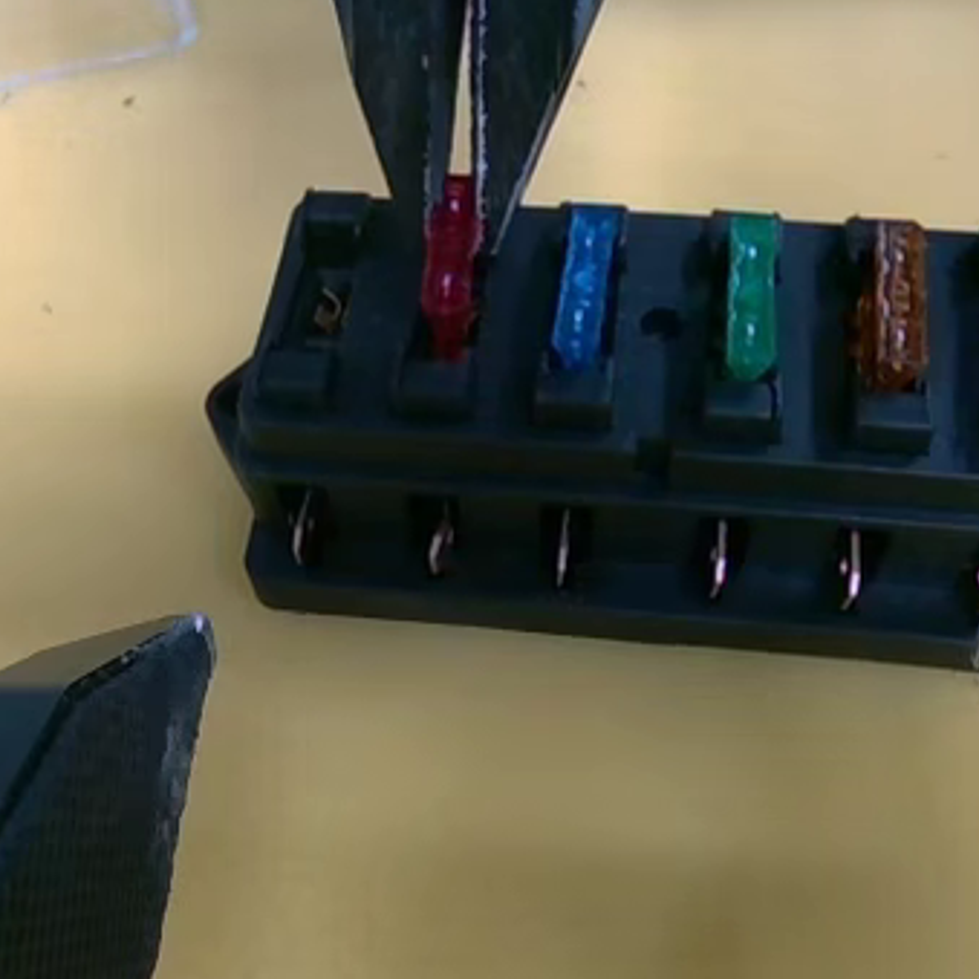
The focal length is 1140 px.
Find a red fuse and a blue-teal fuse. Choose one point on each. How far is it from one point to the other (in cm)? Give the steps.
Red fuse: pixel (449, 304), depth ≈ 12.2 cm
Blue-teal fuse: pixel (579, 336), depth ≈ 12.2 cm
Offset across the image ≈ 1.4 cm
Depth offset = 12.2 - 12.2 = 0.0 cm
Total distance = sqrt(offset across the image^2 + depth offset^2) = sqrt(1.4^2 + 0.0^2) = 1.4 cm
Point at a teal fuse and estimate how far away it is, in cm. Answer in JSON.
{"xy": [752, 342], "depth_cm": 12.1}
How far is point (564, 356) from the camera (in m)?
0.12
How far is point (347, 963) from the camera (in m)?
0.12
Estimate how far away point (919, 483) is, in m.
0.12
